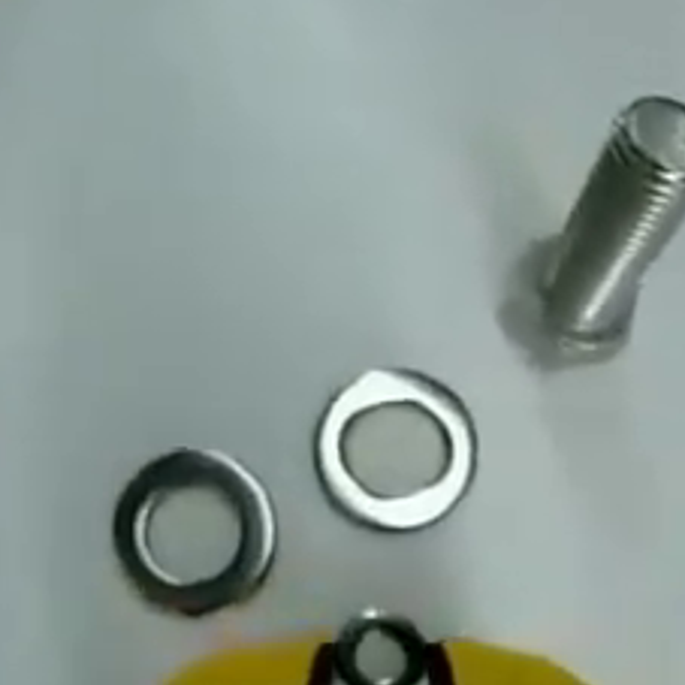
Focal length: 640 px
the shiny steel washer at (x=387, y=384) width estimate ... 3.5 cm
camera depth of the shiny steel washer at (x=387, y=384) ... 14.5 cm
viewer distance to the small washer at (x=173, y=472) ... 13.7 cm
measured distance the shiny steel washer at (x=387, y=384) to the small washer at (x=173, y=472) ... 5.2 cm
